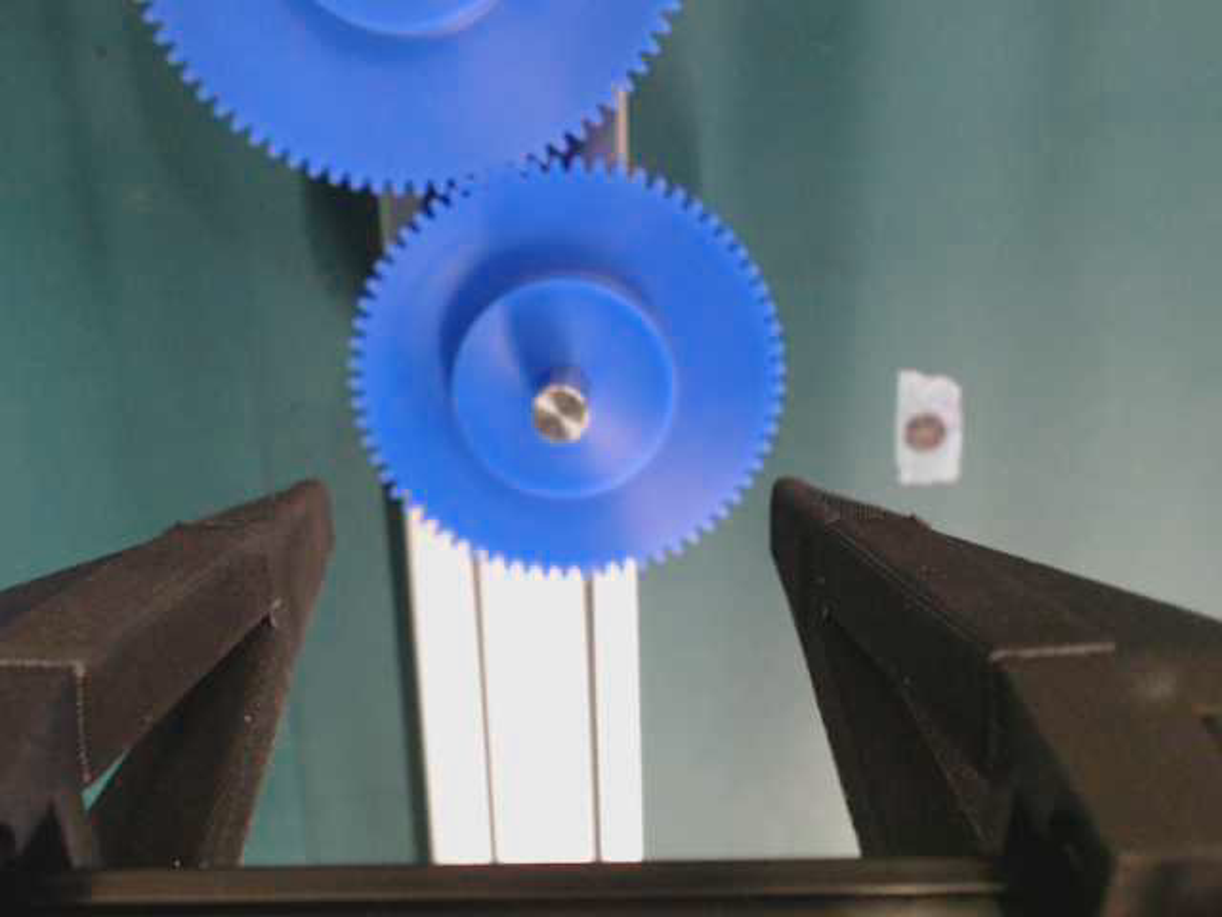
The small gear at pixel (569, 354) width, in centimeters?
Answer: Just about 10.0 cm.
